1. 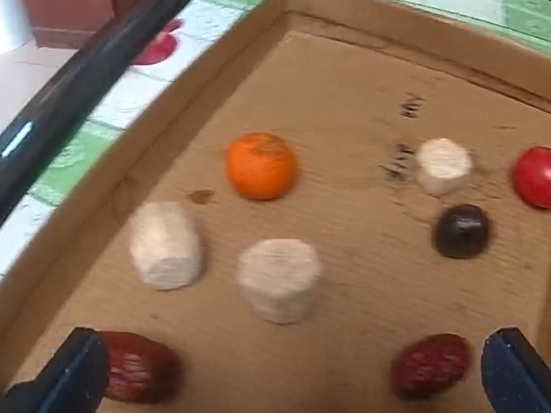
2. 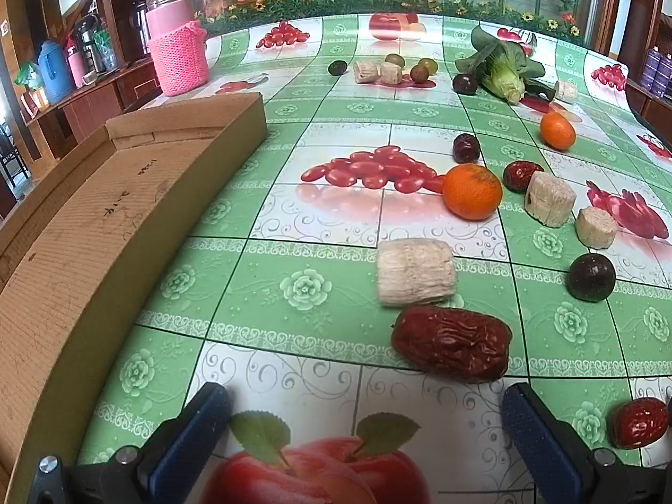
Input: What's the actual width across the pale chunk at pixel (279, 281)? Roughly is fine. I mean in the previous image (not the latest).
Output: 0.03m.
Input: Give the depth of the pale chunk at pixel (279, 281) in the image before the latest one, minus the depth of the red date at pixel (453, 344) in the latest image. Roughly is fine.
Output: 0.07m.
